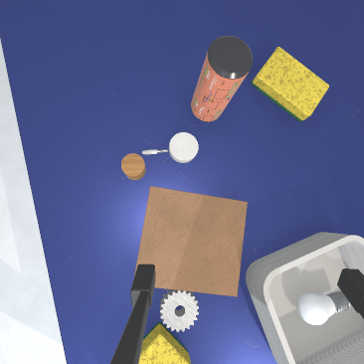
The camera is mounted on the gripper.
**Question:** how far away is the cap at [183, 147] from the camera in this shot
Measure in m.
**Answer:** About 0.364m

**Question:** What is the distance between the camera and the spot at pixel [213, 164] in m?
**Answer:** About 0.382m

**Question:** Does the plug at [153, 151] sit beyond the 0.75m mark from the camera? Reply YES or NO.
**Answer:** NO

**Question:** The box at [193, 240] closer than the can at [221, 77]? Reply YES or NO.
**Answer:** NO

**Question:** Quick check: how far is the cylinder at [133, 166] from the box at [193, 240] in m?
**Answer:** About 0.133m

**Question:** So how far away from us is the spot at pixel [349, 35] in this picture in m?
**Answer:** About 0.447m

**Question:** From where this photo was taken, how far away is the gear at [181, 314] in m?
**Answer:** About 0.329m

